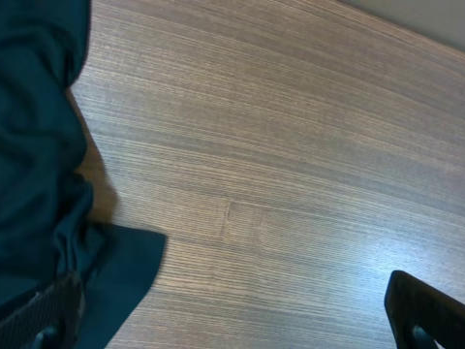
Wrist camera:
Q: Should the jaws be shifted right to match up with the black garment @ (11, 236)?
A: No
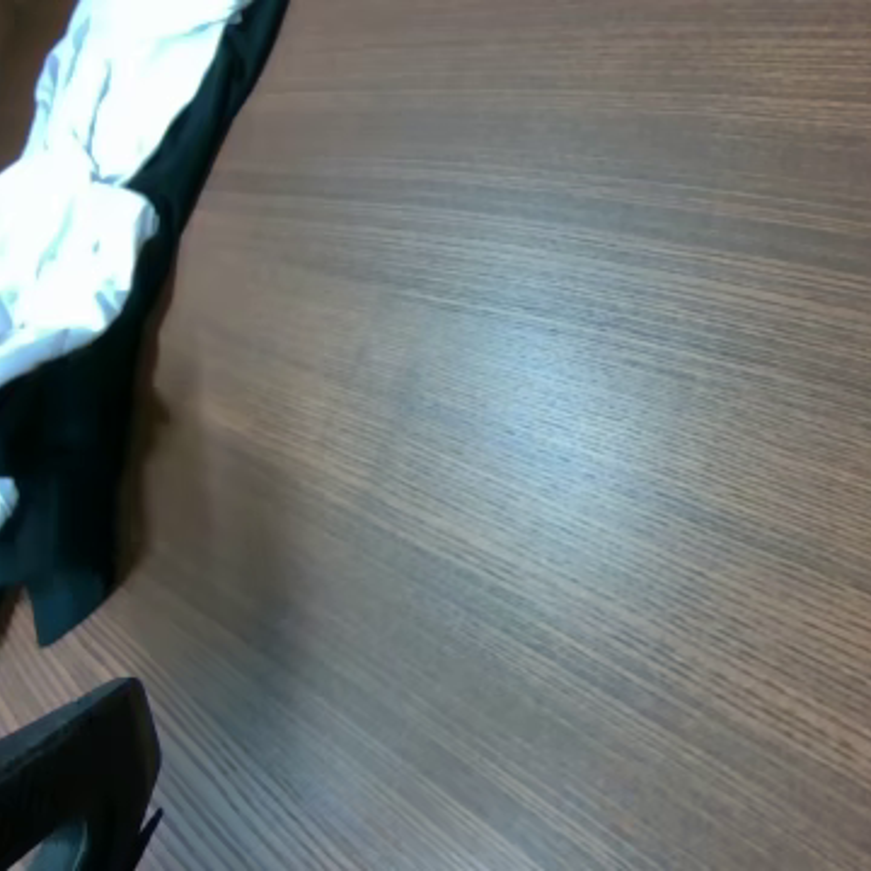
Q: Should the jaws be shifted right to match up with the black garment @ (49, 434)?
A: No
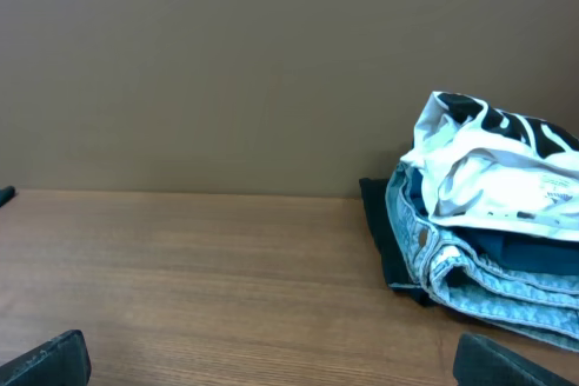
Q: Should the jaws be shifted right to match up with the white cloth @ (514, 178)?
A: Yes
